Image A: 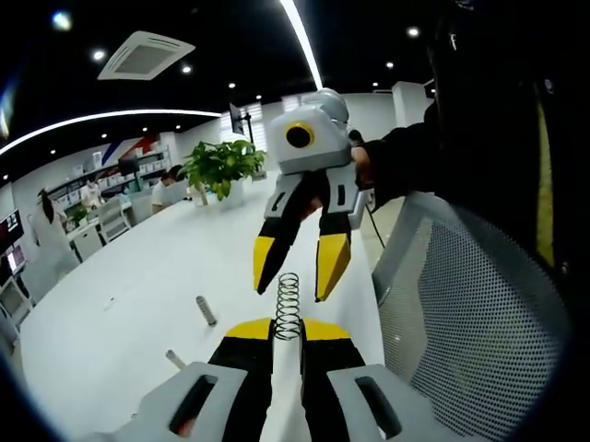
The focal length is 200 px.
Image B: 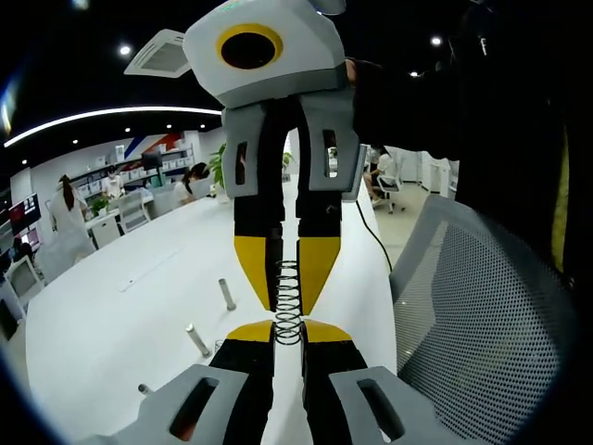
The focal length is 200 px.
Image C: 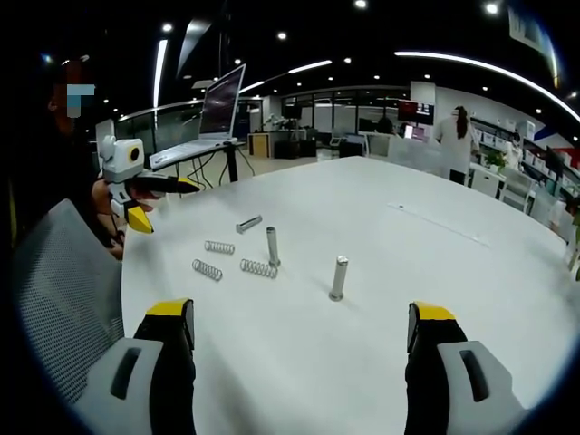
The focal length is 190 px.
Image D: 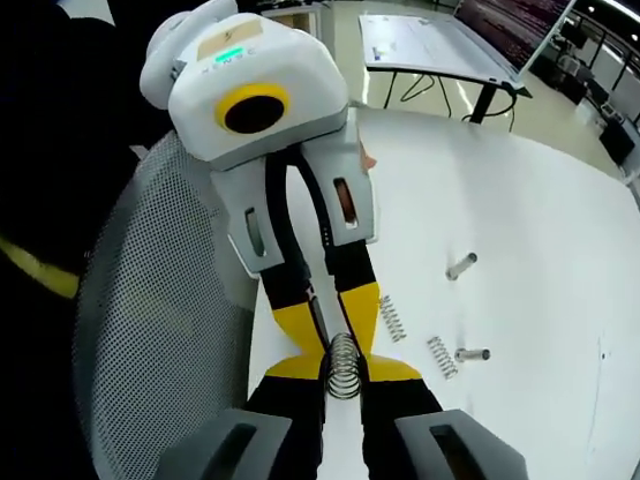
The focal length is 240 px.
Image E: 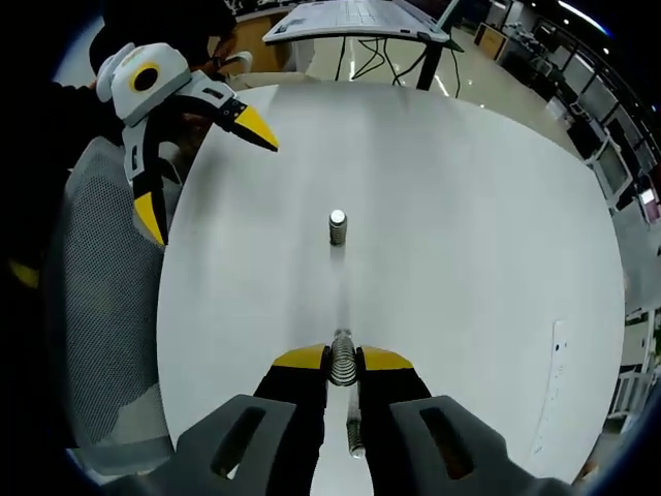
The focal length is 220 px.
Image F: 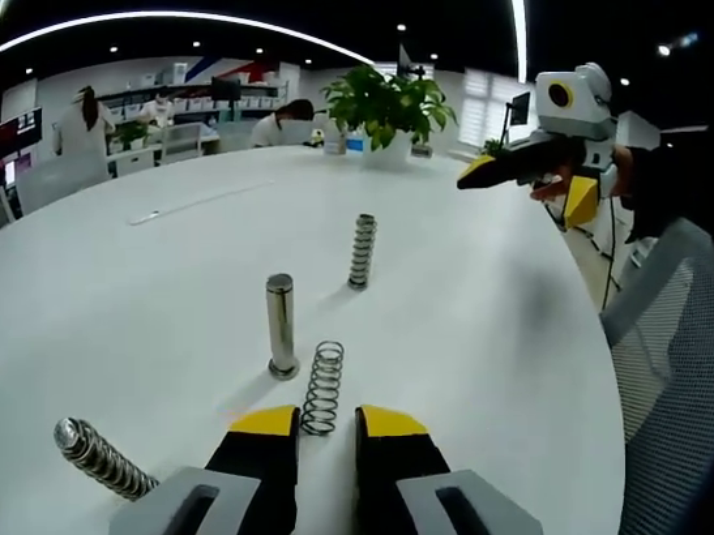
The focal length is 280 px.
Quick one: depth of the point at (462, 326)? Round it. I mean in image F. 19 centimetres
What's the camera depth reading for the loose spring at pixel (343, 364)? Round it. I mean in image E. 10 centimetres
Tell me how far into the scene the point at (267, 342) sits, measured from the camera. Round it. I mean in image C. 16 centimetres
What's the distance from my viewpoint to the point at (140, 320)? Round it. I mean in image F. 15 centimetres
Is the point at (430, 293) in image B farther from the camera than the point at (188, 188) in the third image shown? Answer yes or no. No
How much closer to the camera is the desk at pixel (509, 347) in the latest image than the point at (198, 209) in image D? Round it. 6 centimetres
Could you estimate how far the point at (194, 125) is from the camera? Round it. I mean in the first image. 572 centimetres
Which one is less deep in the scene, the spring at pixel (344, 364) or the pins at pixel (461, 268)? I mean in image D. The spring
